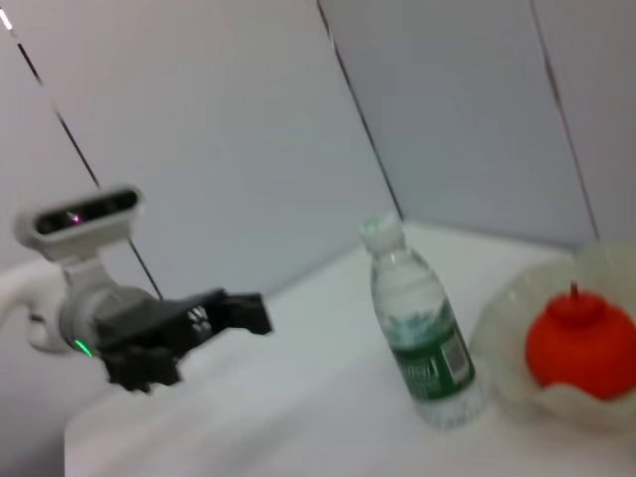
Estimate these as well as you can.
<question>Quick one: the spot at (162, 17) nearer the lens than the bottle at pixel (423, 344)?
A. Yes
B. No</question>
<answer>B</answer>
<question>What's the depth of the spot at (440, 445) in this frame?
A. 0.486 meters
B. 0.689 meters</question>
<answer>A</answer>
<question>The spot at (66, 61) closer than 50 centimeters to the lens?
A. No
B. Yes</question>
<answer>A</answer>
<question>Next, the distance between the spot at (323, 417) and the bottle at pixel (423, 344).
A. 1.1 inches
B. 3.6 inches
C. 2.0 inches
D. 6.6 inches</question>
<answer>D</answer>
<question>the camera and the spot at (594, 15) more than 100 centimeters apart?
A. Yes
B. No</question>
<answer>B</answer>
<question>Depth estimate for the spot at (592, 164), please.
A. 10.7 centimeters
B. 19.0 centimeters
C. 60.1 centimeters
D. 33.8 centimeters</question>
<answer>C</answer>
